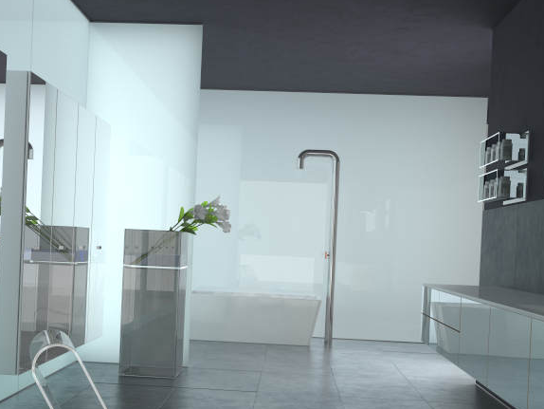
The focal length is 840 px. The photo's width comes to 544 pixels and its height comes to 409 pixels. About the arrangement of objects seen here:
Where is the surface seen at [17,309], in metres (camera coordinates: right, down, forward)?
(-1.85, 0.76, 5.99)

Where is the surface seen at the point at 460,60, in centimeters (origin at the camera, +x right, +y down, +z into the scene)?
(233, -178, 1072)

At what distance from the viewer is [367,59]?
10830 mm

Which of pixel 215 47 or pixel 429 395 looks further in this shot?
pixel 215 47

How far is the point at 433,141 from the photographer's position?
13.1m

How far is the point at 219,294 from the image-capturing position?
39.1ft

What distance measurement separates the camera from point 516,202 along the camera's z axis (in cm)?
786

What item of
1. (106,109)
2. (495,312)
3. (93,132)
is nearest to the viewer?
(495,312)

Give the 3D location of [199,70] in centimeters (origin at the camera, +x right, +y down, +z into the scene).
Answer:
(-80, -146, 931)

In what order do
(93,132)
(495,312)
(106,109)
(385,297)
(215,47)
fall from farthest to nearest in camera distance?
(385,297)
(215,47)
(106,109)
(93,132)
(495,312)

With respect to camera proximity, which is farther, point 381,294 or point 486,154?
point 381,294

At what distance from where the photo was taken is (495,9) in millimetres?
8516

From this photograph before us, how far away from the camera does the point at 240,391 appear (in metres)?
7.84

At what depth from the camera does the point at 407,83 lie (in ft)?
40.4

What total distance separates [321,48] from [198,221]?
3078 millimetres

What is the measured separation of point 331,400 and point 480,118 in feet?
22.3

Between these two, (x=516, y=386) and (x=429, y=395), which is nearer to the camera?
(x=516, y=386)

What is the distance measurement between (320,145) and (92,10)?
5037 mm

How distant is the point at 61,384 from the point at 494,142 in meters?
4.72

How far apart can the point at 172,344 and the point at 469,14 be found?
447cm

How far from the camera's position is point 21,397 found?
698cm

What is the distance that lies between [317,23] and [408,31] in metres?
1.03

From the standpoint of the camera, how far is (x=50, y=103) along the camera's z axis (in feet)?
21.6
